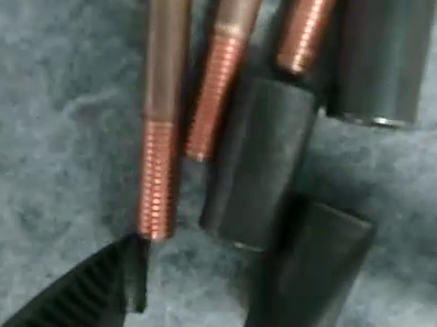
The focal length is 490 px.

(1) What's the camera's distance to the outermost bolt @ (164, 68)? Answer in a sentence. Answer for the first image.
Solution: The camera sees the outermost bolt @ (164, 68) at a depth of 10.2 cm.
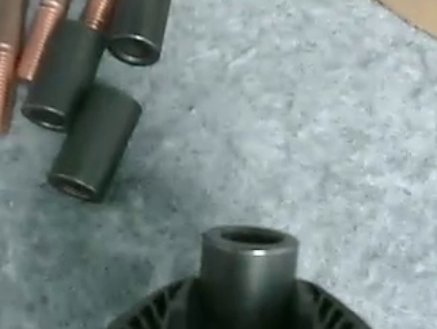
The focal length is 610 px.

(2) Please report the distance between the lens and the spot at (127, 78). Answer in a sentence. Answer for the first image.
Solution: From the lens, the spot at (127, 78) is about 10.9 cm away.
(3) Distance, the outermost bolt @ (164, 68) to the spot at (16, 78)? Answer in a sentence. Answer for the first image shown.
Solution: Taking depth into account, the outermost bolt @ (164, 68) and the spot at (16, 78) are 3.5 cm apart.
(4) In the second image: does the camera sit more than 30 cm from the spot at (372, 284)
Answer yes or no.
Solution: no
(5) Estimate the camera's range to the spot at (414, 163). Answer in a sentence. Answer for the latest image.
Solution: Along the camera's viewing axis, the spot at (414, 163) is 19.8 cm out.
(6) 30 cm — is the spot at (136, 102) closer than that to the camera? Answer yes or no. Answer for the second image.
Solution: yes
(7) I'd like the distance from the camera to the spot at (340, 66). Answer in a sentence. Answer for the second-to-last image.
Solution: The picture puts the spot at (340, 66) at a depth of 9.9 cm.
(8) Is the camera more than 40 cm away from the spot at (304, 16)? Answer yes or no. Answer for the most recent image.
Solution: no
